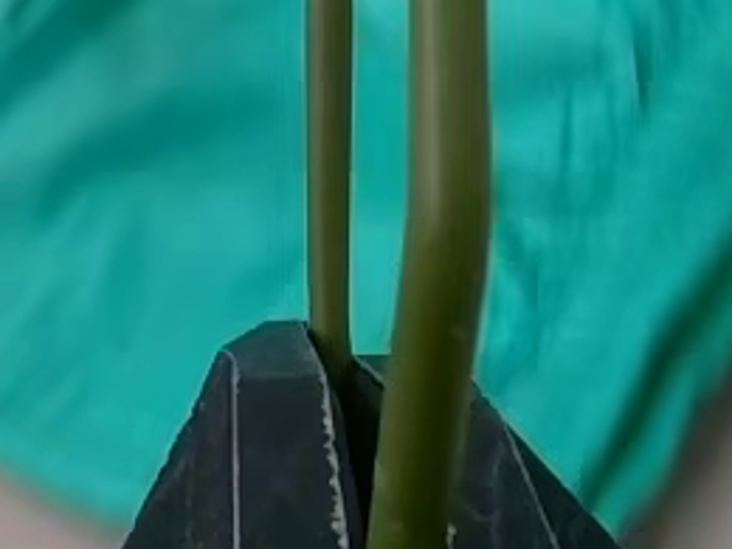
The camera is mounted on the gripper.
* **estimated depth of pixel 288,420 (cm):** 7.3
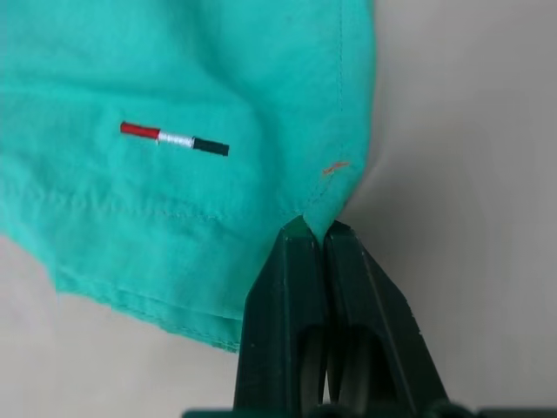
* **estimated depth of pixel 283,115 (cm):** 10.7
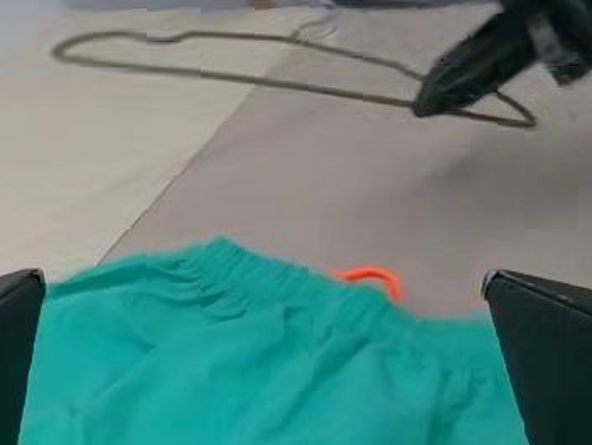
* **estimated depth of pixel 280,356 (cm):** 30.8
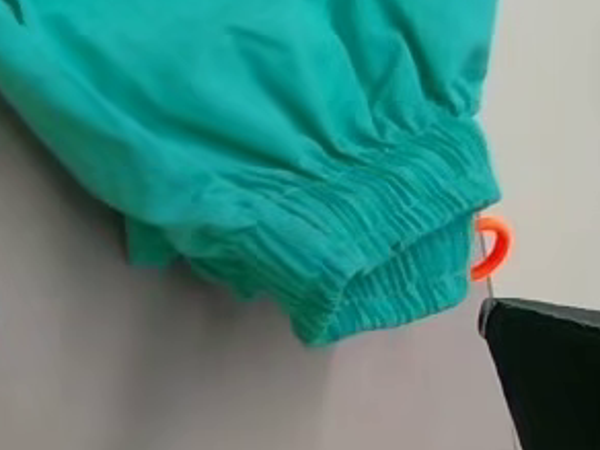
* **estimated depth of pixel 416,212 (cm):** 20.0
